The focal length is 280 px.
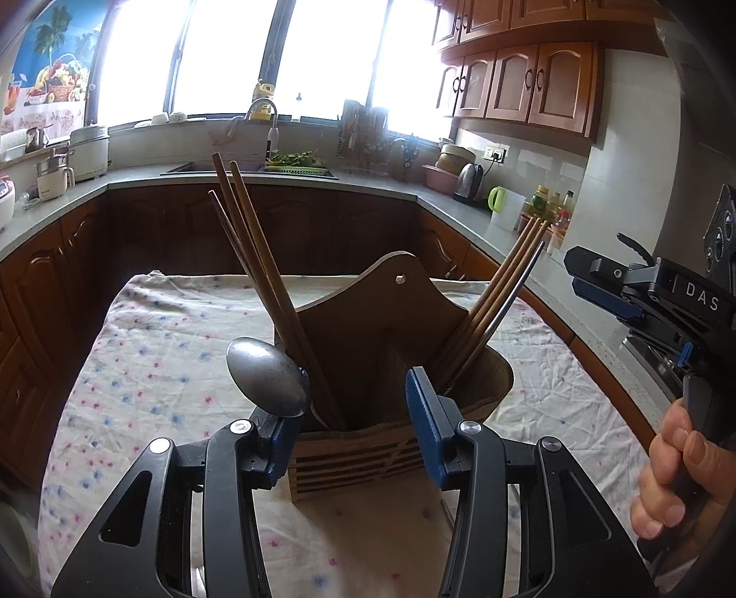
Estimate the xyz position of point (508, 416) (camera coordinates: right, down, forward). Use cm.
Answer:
(19.3, 14.2, 29.6)

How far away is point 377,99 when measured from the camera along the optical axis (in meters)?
1.500

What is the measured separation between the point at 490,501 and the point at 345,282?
1.422ft

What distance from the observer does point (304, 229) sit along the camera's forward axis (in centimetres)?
116.8

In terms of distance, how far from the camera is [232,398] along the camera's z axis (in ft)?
0.848

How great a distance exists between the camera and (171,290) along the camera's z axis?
1.245 ft

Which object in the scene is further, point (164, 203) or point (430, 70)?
point (430, 70)

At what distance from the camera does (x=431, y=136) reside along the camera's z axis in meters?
1.678

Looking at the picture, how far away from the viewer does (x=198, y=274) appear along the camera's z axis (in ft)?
3.831

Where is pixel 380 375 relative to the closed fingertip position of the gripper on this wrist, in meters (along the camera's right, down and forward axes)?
(0.018, 0.014, 0.054)

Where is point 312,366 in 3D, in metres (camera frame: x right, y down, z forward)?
(-0.025, 0.038, 0.164)

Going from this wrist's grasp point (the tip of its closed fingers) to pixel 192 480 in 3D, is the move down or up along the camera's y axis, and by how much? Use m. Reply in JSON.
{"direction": "down", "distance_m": 0.018}

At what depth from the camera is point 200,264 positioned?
114.5 centimetres

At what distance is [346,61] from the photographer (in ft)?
4.325

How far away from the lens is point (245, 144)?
132.4 centimetres

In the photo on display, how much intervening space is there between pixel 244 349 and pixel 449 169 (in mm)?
1596

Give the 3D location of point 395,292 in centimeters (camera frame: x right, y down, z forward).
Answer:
(2.5, -0.6, 17.2)

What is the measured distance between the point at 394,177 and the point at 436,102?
0.610 metres

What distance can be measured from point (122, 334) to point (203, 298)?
0.139 metres

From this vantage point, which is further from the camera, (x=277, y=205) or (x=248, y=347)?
(x=277, y=205)

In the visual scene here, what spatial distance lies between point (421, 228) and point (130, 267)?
4.461ft

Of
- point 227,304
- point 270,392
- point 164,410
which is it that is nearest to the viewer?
point 270,392

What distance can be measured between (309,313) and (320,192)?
1040 mm

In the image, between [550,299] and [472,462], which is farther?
[550,299]

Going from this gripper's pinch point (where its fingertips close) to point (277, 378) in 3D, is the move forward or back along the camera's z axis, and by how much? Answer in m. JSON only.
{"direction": "back", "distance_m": 0.036}

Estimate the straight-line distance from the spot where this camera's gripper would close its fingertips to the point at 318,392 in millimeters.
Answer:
44

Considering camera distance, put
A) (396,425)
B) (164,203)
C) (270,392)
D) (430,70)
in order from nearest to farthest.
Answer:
1. (270,392)
2. (396,425)
3. (164,203)
4. (430,70)
